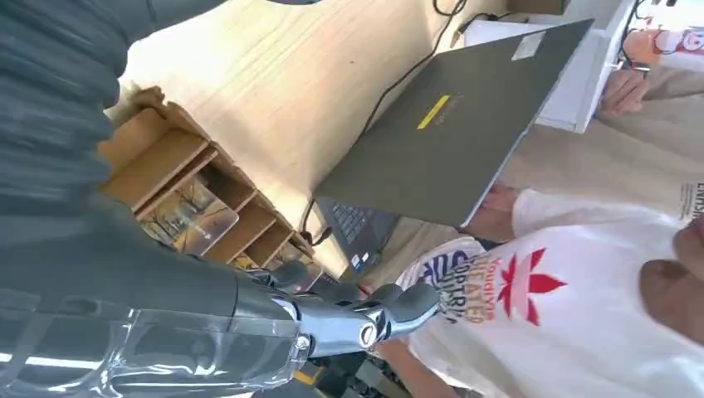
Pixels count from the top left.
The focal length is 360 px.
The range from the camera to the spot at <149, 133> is 29.0 cm.
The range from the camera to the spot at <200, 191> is 28.8 cm.
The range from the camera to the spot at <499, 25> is 64.9 cm.
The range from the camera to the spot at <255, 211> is 32.3 cm.
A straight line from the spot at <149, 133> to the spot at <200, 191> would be 6.4 cm long.
